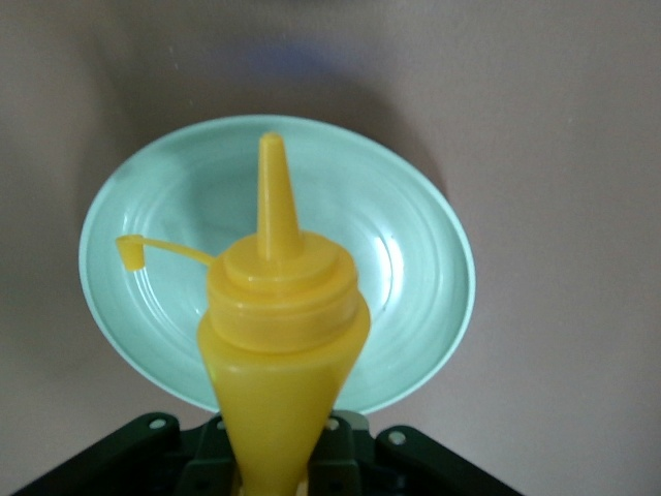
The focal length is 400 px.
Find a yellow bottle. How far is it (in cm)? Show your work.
Location: (283, 331)
Endpoints: (202, 355), (356, 274)
Apparent size = sqrt((356 - 202)^2 + (355 - 274)^2) = 174 px
Actual size ≈ 4.4 cm
Depth = focal length * actual size / apparent size = 400 * 4.4 / 174 = 10.1 cm
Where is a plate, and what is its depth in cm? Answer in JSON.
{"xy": [184, 190], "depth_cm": 19.5}
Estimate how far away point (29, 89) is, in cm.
17.6
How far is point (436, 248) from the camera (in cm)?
20.3
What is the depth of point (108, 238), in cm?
19.8
